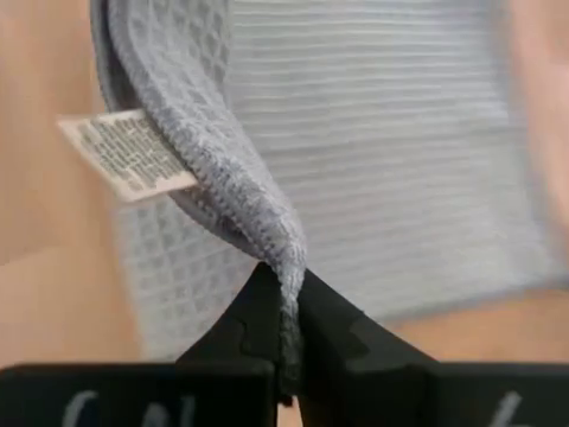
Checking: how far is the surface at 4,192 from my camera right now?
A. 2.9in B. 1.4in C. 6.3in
C
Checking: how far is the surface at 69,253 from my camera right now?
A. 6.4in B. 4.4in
A
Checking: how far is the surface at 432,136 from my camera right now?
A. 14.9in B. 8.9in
B
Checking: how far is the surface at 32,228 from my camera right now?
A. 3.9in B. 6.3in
B
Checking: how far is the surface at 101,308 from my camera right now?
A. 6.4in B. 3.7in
A
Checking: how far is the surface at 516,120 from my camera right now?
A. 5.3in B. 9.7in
B
